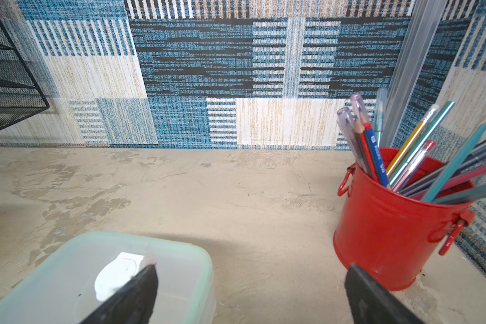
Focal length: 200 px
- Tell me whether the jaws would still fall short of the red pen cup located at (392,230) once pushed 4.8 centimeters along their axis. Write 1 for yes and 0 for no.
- 1
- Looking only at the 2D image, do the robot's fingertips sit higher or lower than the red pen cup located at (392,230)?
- The robot's fingertips are lower in the 2D image.
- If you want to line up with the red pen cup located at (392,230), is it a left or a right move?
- For the red pen cup located at (392,230), it's right.
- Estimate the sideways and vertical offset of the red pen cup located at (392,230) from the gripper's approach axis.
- To center the red pen cup located at (392,230) on the tool axis, the gripper moves 12.5 centimeters to the right and 3.9 centimeters down.
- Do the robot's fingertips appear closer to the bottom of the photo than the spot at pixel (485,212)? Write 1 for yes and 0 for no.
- 1.
